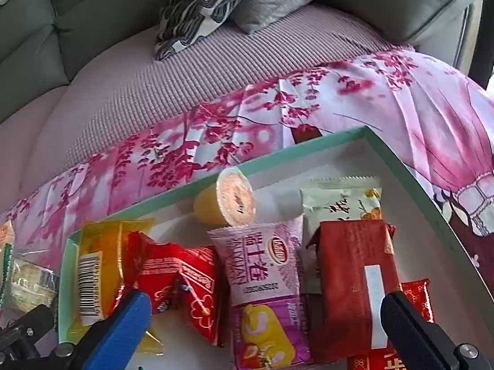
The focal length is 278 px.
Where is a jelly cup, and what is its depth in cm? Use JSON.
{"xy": [227, 201], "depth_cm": 19.5}
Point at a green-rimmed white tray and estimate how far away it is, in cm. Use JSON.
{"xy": [402, 167], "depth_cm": 19.2}
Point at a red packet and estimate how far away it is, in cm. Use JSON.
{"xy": [182, 289], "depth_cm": 15.0}
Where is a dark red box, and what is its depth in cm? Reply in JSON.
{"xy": [353, 284], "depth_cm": 13.1}
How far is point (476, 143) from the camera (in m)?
0.222
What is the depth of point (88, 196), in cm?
27.9
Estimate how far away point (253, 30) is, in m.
0.402
